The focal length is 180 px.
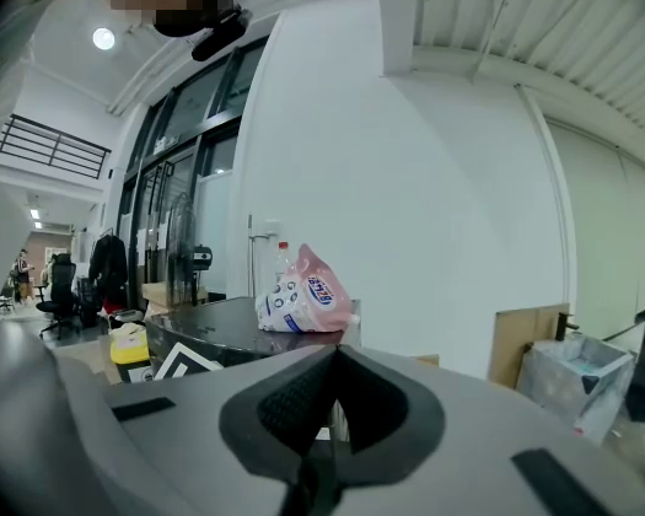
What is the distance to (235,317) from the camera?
52.1 centimetres

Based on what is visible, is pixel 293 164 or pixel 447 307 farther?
pixel 293 164

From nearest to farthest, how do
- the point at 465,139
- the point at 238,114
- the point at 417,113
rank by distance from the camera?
the point at 465,139 → the point at 417,113 → the point at 238,114

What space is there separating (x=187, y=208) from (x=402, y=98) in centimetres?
225.3

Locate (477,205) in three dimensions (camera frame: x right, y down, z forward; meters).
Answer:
(0.861, -0.296, 0.813)

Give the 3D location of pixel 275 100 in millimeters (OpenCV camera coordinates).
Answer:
(-401, -1260, 1210)

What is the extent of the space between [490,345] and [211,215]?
2549 millimetres

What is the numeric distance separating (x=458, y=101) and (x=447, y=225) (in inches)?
36.05

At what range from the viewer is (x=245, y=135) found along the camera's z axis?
1270mm

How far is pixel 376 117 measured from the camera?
3.221 feet

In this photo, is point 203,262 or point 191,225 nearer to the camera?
point 203,262

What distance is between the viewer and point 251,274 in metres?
1.158

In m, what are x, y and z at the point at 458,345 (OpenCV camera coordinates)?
(0.762, 0.506, 0.831)

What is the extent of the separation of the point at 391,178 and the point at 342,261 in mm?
550

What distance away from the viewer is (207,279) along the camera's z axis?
5.813ft

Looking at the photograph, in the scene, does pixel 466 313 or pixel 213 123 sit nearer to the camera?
pixel 466 313

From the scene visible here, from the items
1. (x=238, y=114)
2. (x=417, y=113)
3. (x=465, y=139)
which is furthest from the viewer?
(x=238, y=114)

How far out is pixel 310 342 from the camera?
0.340 metres

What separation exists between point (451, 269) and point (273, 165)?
1287 millimetres

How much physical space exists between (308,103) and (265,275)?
49.46 inches

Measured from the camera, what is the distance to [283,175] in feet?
3.783

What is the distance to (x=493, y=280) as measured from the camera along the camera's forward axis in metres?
0.781

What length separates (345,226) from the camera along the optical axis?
1.029m
